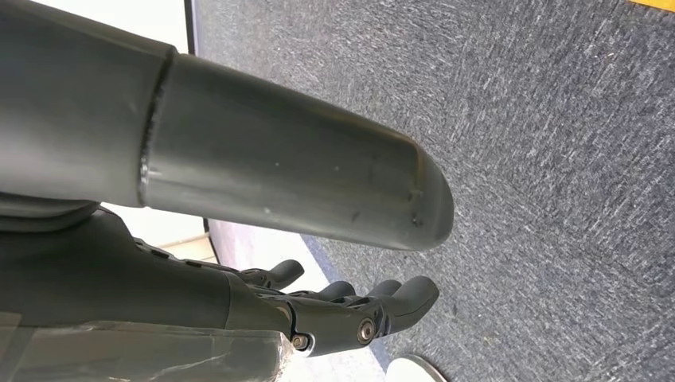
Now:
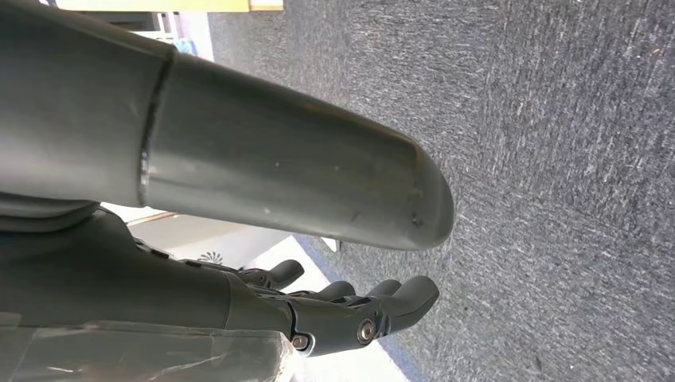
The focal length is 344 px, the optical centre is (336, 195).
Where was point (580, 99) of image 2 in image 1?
[539, 86]
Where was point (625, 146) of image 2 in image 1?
[564, 138]
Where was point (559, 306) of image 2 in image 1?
[481, 266]
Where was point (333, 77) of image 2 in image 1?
[317, 10]
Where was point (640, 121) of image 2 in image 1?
[581, 117]
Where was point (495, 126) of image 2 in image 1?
[462, 96]
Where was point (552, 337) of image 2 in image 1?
[470, 290]
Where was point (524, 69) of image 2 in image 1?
[498, 45]
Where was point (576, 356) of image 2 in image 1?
[485, 307]
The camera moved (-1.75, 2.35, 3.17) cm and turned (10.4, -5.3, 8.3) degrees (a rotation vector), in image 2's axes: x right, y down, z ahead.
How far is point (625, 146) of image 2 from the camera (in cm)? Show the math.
Match in image 1: (564, 138)
Lens distortion: small
Corrected for the turn = (564, 138) rotated by (-10.4, 5.3, -8.3) degrees = (600, 163)
Parallax in x = 600 − 625 = -25 px
Pixels from centre = 600 − 336 = 264 px
Depth = (focal length × move right − pixels from centre × move ahead) / parallax = (344 × (-1.75) − 264 × 3.17) / (-25) = (-602 − 836.88) / (-25) = -1438.88 / (-25) = 57.6 cm
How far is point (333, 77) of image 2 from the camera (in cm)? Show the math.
Match in image 1: (317, 10)
Lens distortion: small
Corrected for the turn = (317, 10) rotated by (-10.4, 5.3, -8.3) degrees = (329, 86)
Parallax in y = 86 − 77 = 9 px, too small to triangulate
Depth by eye ≈ 135.2 cm
